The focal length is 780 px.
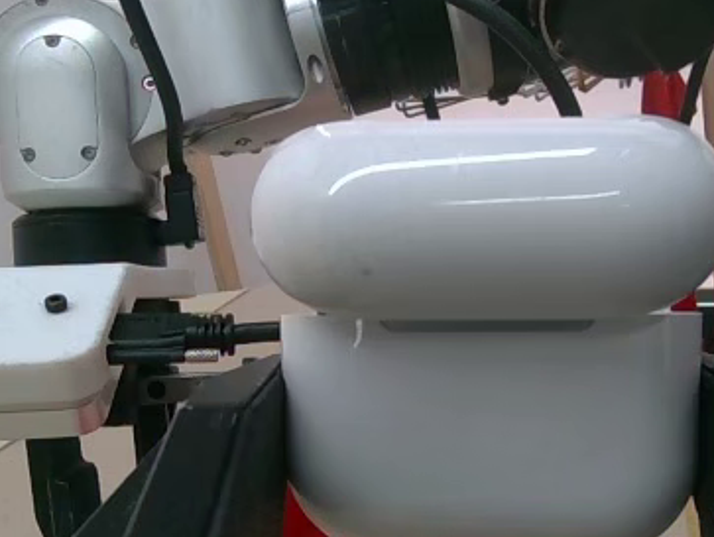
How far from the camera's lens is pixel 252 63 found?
0.856 feet

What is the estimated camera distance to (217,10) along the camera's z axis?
25.8 cm

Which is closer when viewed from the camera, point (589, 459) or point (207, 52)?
point (589, 459)

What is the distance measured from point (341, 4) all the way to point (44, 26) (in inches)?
3.70

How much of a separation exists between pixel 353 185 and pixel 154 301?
172 mm

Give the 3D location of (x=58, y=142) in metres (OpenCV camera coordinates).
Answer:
(-0.093, -0.039, 0.254)

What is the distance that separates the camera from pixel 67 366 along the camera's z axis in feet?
0.627

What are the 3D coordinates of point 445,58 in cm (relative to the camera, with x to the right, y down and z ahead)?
(3.1, -7.2, 27.1)

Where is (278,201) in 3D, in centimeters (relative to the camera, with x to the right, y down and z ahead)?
(-0.8, -0.7, 8.2)

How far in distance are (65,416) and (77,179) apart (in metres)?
0.086

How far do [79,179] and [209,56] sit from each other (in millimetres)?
57

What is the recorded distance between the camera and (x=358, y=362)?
90mm

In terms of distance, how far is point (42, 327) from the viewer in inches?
7.89

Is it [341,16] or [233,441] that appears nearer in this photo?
[233,441]

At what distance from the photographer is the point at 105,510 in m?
0.067

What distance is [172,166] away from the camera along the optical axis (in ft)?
0.866

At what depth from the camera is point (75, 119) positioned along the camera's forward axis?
0.254 m

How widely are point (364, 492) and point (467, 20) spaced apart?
0.206 m

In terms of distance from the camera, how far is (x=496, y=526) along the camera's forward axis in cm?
8.5
